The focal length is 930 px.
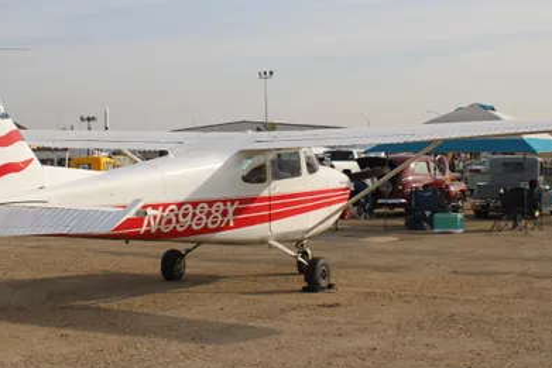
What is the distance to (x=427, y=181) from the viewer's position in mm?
26618

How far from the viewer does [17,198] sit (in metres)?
9.78

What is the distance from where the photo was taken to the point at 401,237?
20119 millimetres

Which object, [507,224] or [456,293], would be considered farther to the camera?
[507,224]

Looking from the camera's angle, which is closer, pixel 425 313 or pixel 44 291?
pixel 425 313

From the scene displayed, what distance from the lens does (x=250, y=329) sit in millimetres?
9762

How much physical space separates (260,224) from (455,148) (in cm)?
1160

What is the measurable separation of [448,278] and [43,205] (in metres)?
6.39

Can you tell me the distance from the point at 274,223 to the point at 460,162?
50.2 meters

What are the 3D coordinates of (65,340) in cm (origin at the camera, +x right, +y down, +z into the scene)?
(-210, 157, 925)

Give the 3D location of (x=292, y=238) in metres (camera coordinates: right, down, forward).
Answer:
(0.23, 0.77, 13.08)

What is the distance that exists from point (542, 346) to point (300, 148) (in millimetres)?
4751

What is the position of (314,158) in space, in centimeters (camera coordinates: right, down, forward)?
(55, -37, 1350)

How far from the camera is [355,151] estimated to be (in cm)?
4191

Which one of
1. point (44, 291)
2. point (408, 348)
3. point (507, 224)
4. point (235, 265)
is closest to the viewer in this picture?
point (408, 348)

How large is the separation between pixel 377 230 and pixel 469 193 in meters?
13.4

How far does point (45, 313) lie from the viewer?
10838 millimetres

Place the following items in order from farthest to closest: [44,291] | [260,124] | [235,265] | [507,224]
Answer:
[260,124] → [507,224] → [235,265] → [44,291]

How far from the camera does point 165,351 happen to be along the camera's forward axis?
341 inches

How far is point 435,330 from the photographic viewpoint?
378 inches

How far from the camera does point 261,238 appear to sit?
12534 millimetres

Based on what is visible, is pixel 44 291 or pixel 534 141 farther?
pixel 534 141

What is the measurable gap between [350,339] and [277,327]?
0.93 metres
